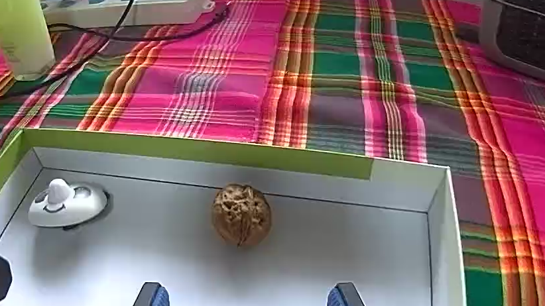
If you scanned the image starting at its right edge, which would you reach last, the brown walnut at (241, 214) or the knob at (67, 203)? The knob
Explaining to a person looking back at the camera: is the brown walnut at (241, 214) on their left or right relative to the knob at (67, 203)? Left
